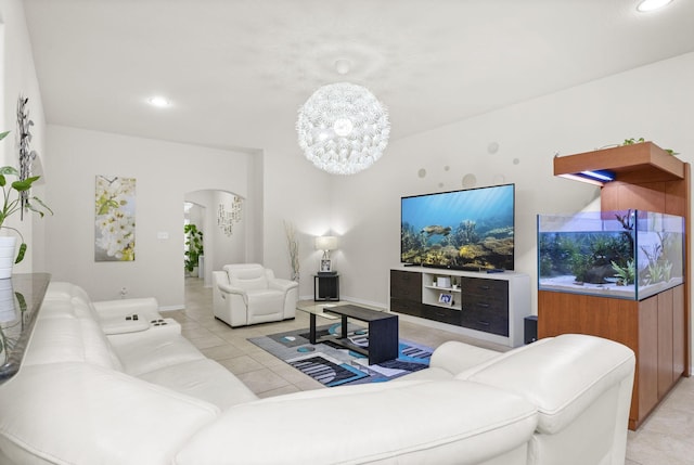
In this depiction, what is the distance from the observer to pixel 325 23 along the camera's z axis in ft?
9.62

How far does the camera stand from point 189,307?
22.5 feet

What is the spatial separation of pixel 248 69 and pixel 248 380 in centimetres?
290

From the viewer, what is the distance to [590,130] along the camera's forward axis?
4.09m

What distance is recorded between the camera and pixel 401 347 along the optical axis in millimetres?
4324

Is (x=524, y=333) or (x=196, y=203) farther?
(x=196, y=203)

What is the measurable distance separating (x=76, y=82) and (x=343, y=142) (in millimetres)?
2953

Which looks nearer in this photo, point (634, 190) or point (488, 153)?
point (634, 190)

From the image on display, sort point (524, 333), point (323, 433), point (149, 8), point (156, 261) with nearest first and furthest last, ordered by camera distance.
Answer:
1. point (323, 433)
2. point (149, 8)
3. point (524, 333)
4. point (156, 261)

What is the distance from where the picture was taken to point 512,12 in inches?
110

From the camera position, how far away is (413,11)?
278cm

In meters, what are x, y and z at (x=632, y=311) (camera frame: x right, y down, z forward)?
(1.79, 0.49, 2.41)

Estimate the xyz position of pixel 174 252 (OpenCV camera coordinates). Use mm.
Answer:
(-2937, 332, 6547)

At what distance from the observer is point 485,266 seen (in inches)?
191

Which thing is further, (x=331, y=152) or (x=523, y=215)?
(x=523, y=215)

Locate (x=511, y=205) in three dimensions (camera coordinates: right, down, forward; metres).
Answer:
(1.96, -0.32, 4.60)

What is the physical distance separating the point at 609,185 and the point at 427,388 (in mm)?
3542

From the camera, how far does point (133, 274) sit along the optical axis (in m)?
6.20

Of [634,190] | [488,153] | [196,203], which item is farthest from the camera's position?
[196,203]

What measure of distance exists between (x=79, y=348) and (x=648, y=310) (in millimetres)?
3172

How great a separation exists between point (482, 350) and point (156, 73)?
152 inches

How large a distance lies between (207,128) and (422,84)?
11.0 feet

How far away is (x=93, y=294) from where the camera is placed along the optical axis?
233 inches
